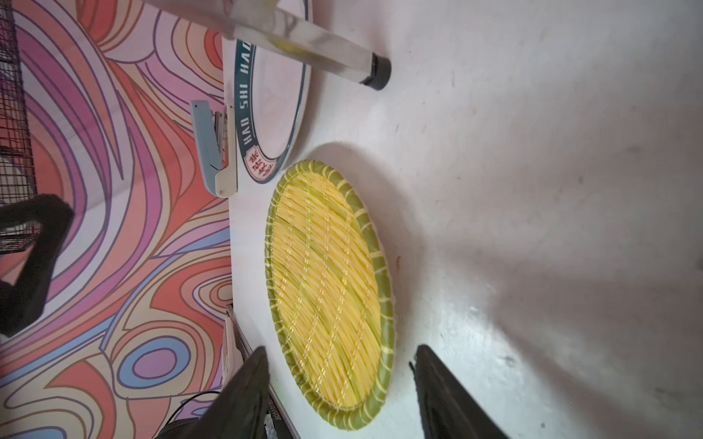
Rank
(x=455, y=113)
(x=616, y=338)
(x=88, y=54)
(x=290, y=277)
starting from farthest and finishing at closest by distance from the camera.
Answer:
(x=88, y=54) > (x=290, y=277) > (x=455, y=113) > (x=616, y=338)

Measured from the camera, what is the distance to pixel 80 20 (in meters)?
0.411

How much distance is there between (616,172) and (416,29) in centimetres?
10.0

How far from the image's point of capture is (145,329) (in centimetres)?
50.1

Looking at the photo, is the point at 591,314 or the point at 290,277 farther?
the point at 290,277

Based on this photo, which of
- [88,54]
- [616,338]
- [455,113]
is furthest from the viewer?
[88,54]

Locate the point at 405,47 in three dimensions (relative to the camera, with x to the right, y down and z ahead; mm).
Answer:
(36, -84, 128)

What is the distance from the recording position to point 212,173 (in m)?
0.417

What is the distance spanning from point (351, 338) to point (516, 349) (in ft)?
0.314

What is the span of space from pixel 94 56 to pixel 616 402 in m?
0.689

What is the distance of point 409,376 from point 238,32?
7.11 inches

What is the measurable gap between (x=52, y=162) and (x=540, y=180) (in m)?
0.639

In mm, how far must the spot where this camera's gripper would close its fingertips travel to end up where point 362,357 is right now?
65

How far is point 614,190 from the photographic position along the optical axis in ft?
0.234

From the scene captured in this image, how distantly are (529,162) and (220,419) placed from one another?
0.121 m

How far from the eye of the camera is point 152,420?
521 millimetres

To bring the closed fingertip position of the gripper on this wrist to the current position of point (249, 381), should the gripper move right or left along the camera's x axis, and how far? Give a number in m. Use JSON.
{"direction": "left", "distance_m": 0.026}

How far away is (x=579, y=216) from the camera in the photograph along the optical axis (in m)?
0.078

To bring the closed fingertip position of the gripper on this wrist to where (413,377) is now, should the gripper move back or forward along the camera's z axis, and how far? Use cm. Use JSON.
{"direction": "forward", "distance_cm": 4.5}

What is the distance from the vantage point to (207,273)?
1.817 ft

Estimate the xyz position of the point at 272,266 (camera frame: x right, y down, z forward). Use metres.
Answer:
(-0.068, 0.047, 0.260)

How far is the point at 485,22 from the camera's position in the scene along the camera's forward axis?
9.6 centimetres

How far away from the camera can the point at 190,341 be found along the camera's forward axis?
21.51 inches

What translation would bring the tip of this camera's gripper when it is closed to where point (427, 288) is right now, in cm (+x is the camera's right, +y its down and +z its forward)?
(4.8, -1.7, 3.2)

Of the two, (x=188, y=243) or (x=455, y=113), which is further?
(x=188, y=243)

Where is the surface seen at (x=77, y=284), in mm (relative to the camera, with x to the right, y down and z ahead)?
(-465, 111, 441)
